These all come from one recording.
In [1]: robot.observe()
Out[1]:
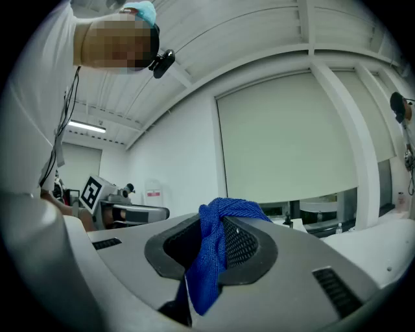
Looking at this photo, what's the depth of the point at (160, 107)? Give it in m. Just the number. 1.82
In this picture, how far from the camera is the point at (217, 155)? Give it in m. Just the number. 1.12
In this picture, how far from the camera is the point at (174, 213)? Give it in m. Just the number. 1.39
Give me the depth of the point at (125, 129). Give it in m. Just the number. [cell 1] 2.37
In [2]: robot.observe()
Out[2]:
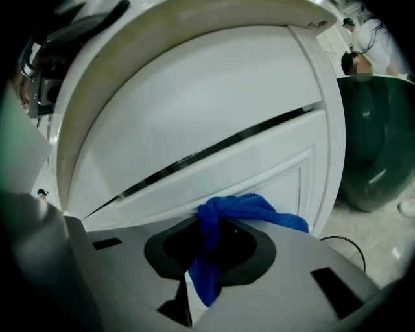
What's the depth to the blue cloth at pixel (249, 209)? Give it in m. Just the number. 0.10
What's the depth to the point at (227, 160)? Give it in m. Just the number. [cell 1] 1.19
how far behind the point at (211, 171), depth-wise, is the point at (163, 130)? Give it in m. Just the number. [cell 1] 0.73
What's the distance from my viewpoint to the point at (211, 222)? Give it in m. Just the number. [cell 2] 0.09
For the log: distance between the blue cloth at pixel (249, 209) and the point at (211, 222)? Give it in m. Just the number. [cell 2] 0.04
